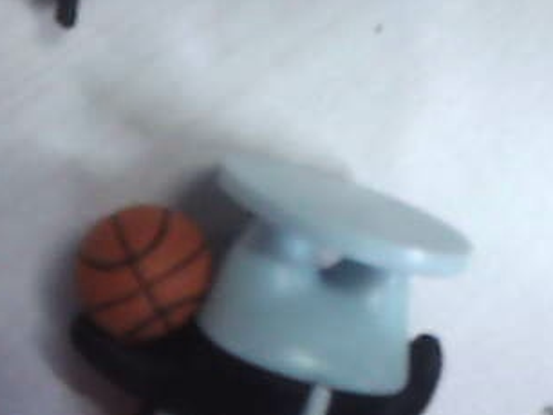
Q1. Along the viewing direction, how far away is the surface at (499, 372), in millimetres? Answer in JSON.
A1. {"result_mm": 133}

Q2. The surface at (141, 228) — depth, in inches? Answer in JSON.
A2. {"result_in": 3.8}

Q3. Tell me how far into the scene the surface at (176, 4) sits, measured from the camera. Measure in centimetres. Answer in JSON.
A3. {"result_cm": 9.8}

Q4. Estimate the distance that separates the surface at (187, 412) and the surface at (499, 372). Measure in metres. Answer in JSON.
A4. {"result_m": 0.061}

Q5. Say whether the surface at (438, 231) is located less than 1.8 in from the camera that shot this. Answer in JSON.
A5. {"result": false}

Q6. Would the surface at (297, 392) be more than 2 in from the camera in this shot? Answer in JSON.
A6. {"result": true}

